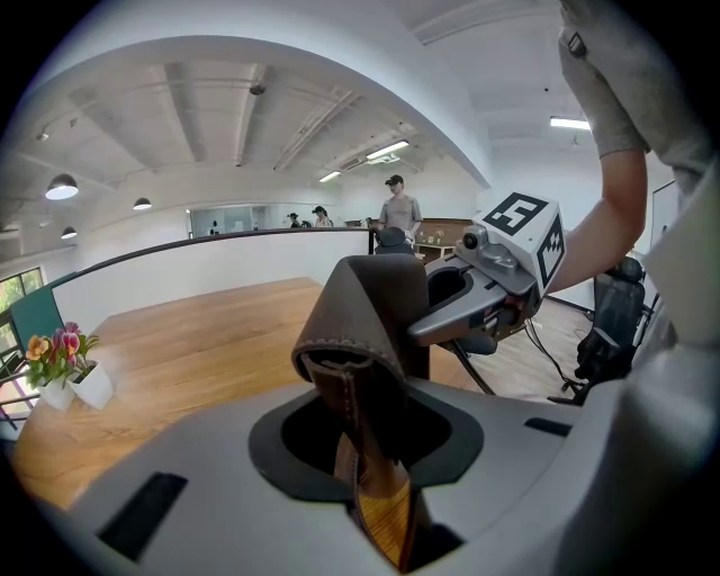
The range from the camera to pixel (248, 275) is 71.3cm.
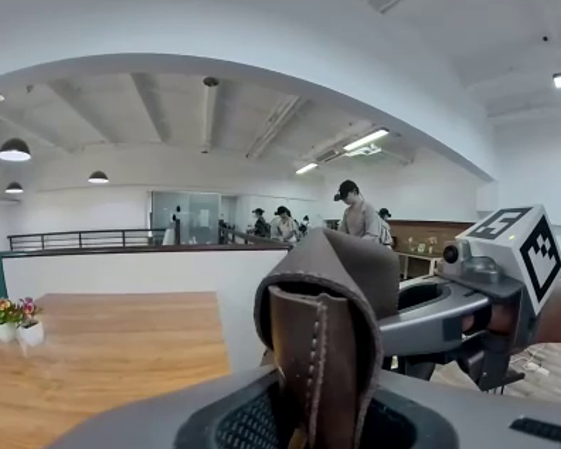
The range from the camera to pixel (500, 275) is 11.7cm.
